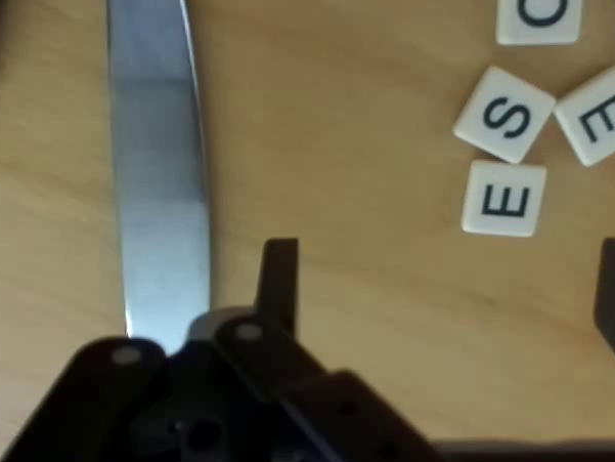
Report the point-to-point distance between the table knife at pixel (159, 149) and the tabletop at pixel (322, 68). 1.7 inches
Report the point-to-point distance between pixel (150, 273) and the letter tiles at pixel (503, 117). 3.7 inches
Report the point-to-point distance between pixel (315, 11) and pixel (271, 450). 4.0 inches
Report the point-to-point distance between pixel (361, 451) and pixel (571, 282). 5.0 inches
Report the point-to-point distance between pixel (584, 323) and pixel (450, 255). 1.7 inches
what is distance of the tabletop at pixel (322, 68) to the camera 6.8 inches
